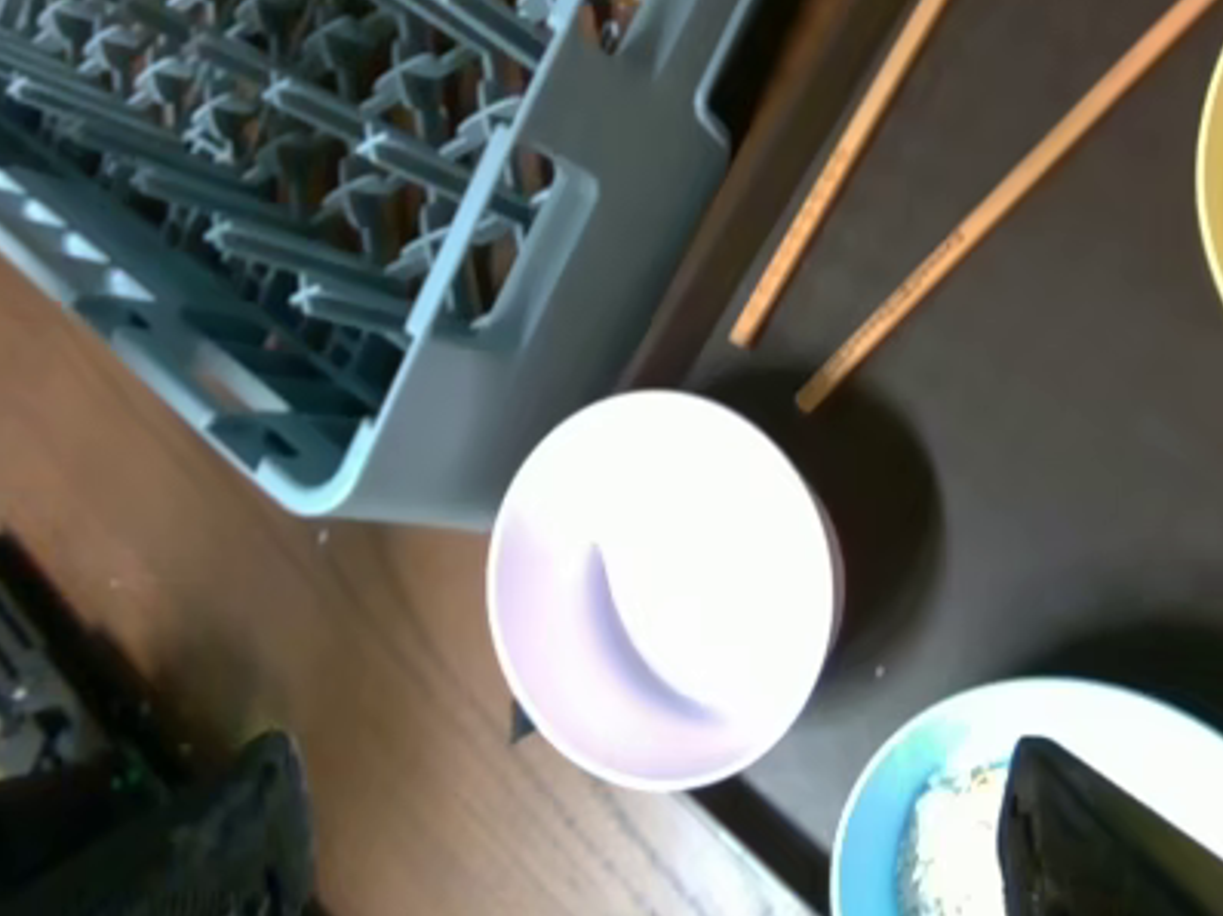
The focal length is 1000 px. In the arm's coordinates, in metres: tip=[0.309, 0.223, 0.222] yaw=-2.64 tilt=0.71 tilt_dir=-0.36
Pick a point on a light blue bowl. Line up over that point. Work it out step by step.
Light blue bowl: pixel (1175, 763)
Where the gripper would land: (1025, 640)
Gap right in the image ≈ 0.039 m
Gap up in the image ≈ -0.026 m
Image right, in the arm's axes = (cos(yaw), sin(yaw)) = (cos(-2.64), sin(-2.64)) = (-0.877, -0.481)
Image up, in the arm's axes = (-sin(yaw), cos(yaw)) = (0.481, -0.877)
Move = gap right · image right + gap up · image up = 0.039 · (-0.877, -0.481) + (-0.026) · (0.481, -0.877) = (-0.047, 0.004) m
Target = tip + move = (0.309, 0.223) + (-0.047, 0.004) = (0.262, 0.227) m
Length of the move = √((-0.047)² + 0.004²) = 0.047 m
Lined up before the move (within 0.02 m)? 0.047 ≥ 0.02, so no
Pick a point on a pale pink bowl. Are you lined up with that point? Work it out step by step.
Pale pink bowl: pixel (662, 551)
Where the gripper would land: (1025, 640)
Gap right in the image ≈ -0.119 m
Gap up in the image ≈ 0.026 m
Image right, in the arm's axes = (cos(yaw), sin(yaw)) = (cos(-2.64), sin(-2.64)) = (-0.877, -0.481)
Image up, in the arm's axes = (-sin(yaw), cos(yaw)) = (0.481, -0.877)
Move = gap right · image right + gap up · image up = -0.119 · (-0.877, -0.481) + 0.026 · (0.481, -0.877) = (0.117, 0.034) m
Target = tip + move = (0.309, 0.223) + (0.117, 0.034) = (0.426, 0.257) m
Length of the move = √(0.117² + 0.034²) = 0.122 m
Lined up (within 0.02 m)? 0.122 ≥ 0.02, so no
